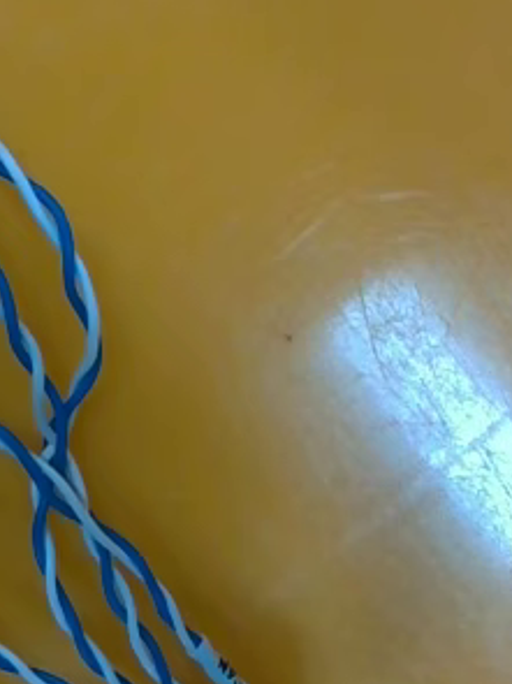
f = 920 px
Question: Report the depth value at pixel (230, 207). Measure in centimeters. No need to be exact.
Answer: The depth is 10 centimeters.

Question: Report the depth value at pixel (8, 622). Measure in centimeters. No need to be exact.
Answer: The depth is 10 centimeters.

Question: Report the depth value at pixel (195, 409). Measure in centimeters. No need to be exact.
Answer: The depth is 10 centimeters.

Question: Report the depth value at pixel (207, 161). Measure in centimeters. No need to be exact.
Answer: The depth is 9 centimeters.

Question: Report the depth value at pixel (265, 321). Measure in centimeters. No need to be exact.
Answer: The depth is 10 centimeters.

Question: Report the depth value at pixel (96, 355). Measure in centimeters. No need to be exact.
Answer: The depth is 9 centimeters.

